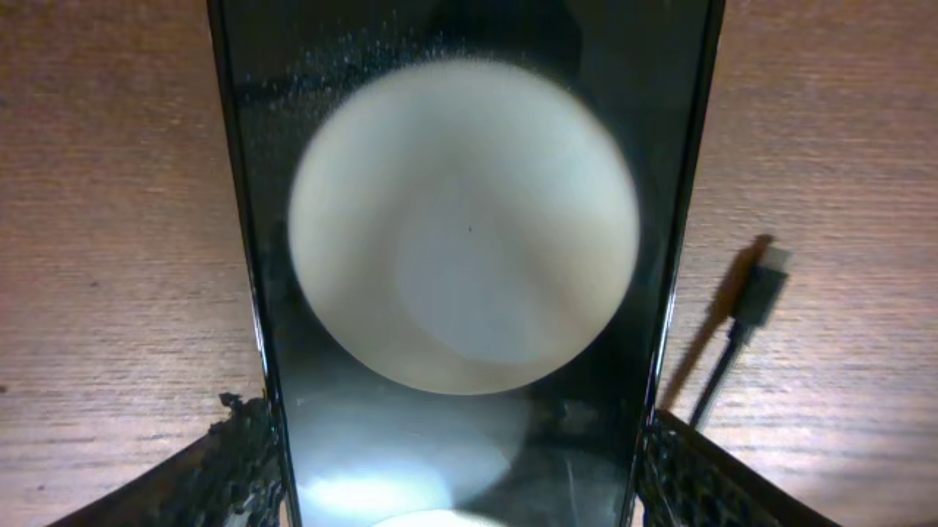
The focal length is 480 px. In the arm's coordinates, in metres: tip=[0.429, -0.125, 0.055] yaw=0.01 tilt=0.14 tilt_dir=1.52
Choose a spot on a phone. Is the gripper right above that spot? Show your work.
Phone: at (516, 456)
Going straight down, the gripper lands at: (465, 432)
Offset right in the image ≈ 0.010 m
Offset up in the image ≈ 0.000 m
Image right, in the arm's axes = (cos(yaw), sin(yaw)) = (cos(0.01), sin(0.01)) = (1.000, 0.010)
Image up, in the arm's axes = (-sin(yaw), cos(yaw)) = (-0.010, 1.000)
Move = offset right · image right + offset up · image up = 0.010 · (1.000, 0.010) + 0.000 · (-0.010, 1.000) = (0.010, 0.000) m
Target = tip + move = (0.429, -0.125) + (0.010, 0.000) = (0.439, -0.125) m
Distance to move = √(0.010² + 0.000²) = 0.010 m
Lined up (within 0.02 m)? 0.010 < 0.02, so yes
